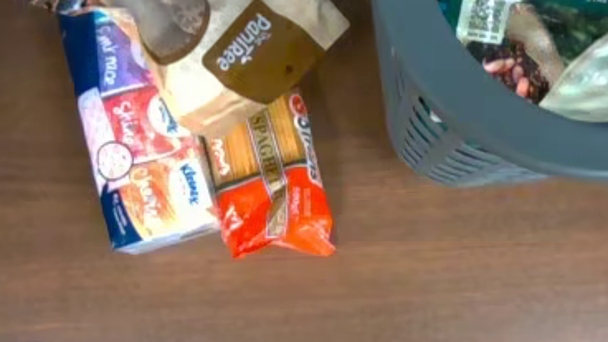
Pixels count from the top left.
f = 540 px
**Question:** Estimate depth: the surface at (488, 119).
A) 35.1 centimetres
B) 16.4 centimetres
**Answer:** B) 16.4 centimetres

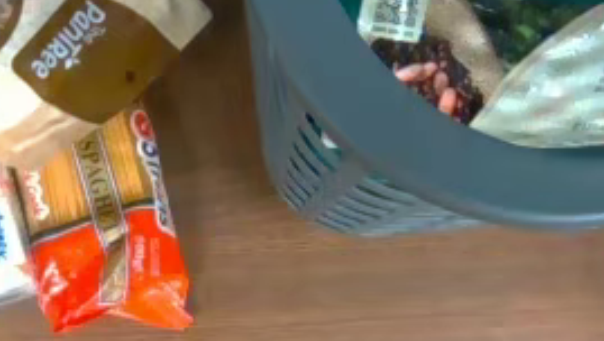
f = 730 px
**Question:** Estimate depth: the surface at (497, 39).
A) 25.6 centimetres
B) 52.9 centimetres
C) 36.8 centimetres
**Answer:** C) 36.8 centimetres

